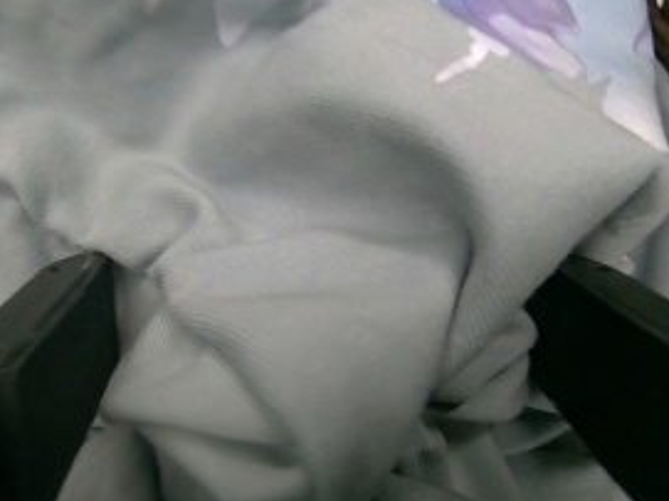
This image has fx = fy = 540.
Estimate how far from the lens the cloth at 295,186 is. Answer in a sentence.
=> From the lens, the cloth at 295,186 is about 0.090 m away.
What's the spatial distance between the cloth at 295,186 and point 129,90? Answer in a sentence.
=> Between the cloth at 295,186 and point 129,90, the distance is 0.040 m.
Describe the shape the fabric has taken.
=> It is bunched up into uneven, rounded folds and creases.
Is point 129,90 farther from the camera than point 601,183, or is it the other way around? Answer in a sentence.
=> Depth comparison of point 129,90 and point 601,183: the farther is point 129,90.
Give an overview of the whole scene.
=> A wrinkled piece of soft grey fabric fills almost the entire view, with a pale purple, blue and white printed design near the top. Two dark gripper jaws reach in from the lower left and lower right edges.
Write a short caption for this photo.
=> Crumpled grey fabric between gripper jaws
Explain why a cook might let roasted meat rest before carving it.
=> Resting helps the meat hold on to more of its juices when it is cut.
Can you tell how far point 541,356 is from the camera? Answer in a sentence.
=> Point 541,356 is at a depth of 0.094 m.
